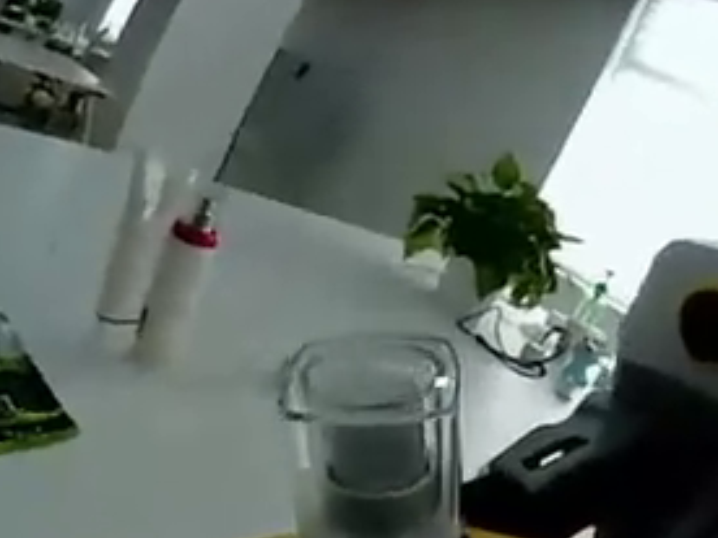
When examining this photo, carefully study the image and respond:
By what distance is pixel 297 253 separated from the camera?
42.54 inches

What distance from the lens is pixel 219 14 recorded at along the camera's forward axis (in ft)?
8.59

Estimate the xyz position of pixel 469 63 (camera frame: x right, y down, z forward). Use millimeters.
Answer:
(626, -1182, 2960)

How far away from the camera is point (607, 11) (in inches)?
99.33

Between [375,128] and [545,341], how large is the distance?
228.0 centimetres

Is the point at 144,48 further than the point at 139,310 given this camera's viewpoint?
Yes

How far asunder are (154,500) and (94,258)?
1.239 feet

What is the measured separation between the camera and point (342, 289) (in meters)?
0.99

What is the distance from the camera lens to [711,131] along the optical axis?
7.153 feet

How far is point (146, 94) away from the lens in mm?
2587

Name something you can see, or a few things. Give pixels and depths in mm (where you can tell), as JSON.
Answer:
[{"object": "clear cap", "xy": [370, 448]}, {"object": "potted plant", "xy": [490, 232], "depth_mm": 1197}]

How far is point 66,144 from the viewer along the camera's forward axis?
1.00 m

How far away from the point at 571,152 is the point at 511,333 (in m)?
1.76

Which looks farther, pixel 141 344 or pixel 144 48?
pixel 144 48

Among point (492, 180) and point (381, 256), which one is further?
point (381, 256)

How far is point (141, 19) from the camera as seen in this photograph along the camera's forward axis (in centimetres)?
265.3

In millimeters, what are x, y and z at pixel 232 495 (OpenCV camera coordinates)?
(-92, 163, 367)

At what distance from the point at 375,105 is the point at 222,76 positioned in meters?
0.97
